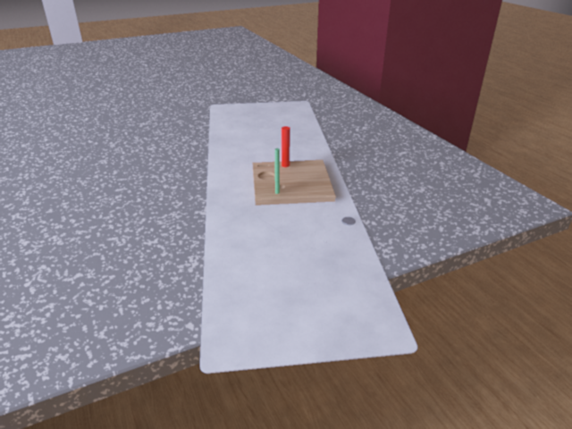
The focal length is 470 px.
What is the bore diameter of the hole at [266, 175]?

26 mm

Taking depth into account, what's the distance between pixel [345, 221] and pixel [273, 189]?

118 mm

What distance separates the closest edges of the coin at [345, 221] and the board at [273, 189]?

42 mm

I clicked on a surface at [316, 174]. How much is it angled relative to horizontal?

0 degrees

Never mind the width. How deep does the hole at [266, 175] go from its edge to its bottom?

5 mm

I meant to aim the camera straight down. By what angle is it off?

56 degrees

